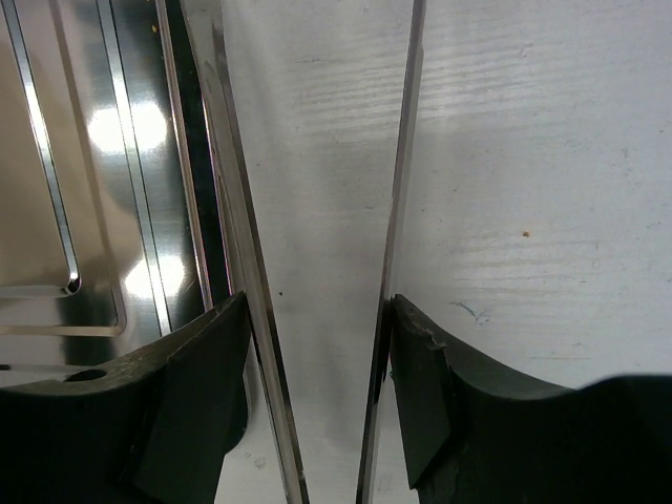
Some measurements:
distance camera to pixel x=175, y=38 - 16.2 cm
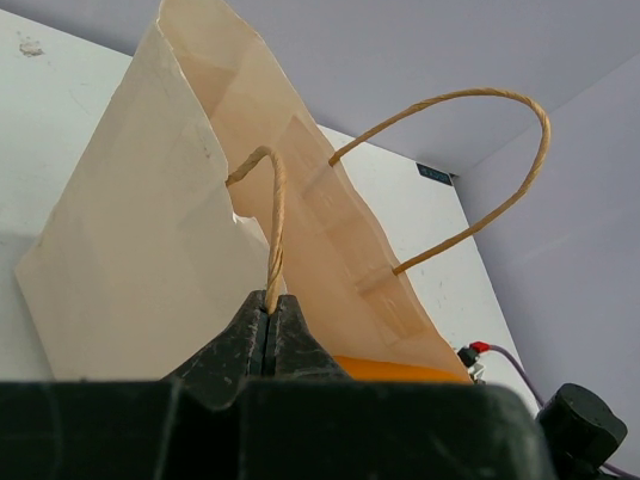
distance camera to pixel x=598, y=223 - 85.4 cm
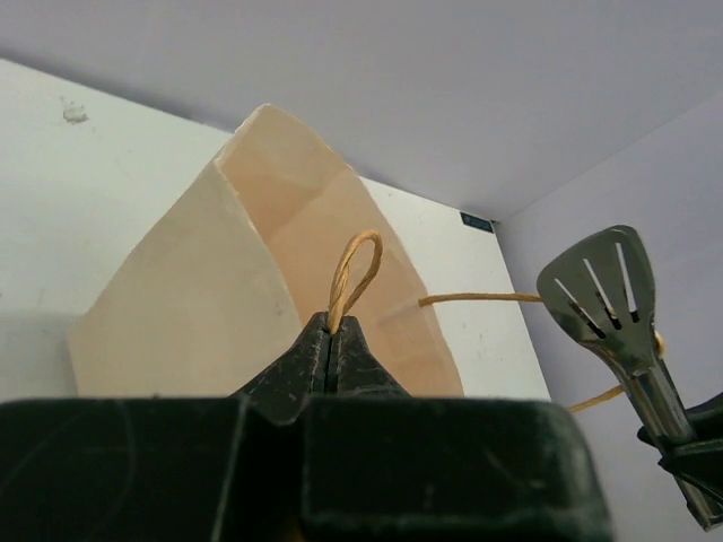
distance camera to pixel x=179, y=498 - 3.1 cm
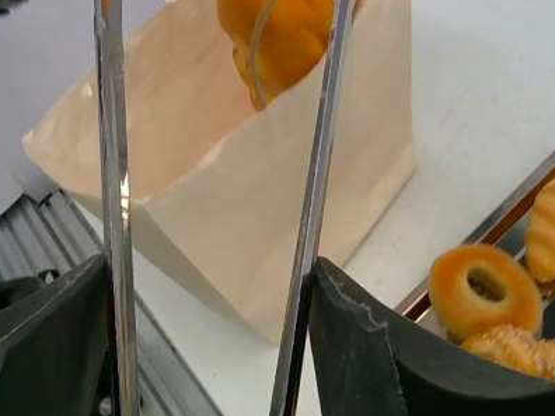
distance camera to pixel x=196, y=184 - 30.9 cm
